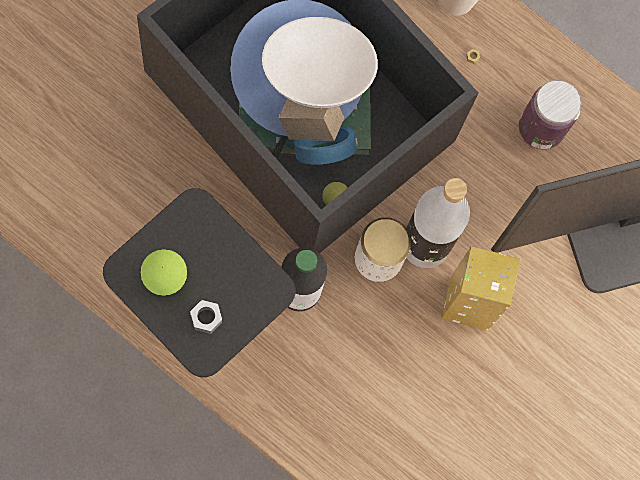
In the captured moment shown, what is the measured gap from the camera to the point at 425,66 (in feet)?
7.13

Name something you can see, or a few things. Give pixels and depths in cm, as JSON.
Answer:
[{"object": "jar", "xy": [550, 114], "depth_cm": 221.7}]

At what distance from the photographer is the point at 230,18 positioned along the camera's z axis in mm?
2351

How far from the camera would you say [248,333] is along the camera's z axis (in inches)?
79.71

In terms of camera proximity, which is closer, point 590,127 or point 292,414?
point 292,414

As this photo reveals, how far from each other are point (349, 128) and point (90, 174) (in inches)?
15.90

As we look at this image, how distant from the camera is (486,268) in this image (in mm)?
2083

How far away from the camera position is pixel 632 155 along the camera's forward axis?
234.1 centimetres

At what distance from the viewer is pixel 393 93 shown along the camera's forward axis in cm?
233.7

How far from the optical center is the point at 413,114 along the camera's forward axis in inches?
91.76

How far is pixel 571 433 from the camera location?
7.294 feet

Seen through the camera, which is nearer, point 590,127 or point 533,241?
point 533,241

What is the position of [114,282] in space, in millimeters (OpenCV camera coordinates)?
(-281, 58, 2030)

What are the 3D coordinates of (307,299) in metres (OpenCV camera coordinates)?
(-0.018, 0.087, 2.164)

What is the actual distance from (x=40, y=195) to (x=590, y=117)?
2.853 feet

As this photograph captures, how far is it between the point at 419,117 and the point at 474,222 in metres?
0.19

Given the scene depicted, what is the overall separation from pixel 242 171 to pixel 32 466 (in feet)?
3.08

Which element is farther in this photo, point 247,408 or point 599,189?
point 247,408
